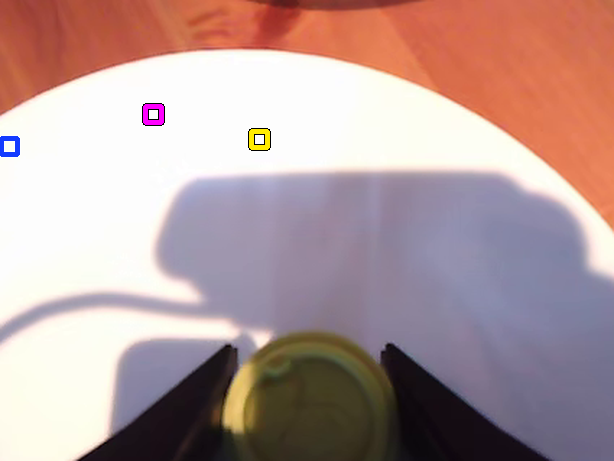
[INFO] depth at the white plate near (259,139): 15.8 centimeters
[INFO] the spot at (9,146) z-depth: 15.9 centimeters
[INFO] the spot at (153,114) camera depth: 15.9 centimeters
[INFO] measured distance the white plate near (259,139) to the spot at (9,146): 6.1 centimeters
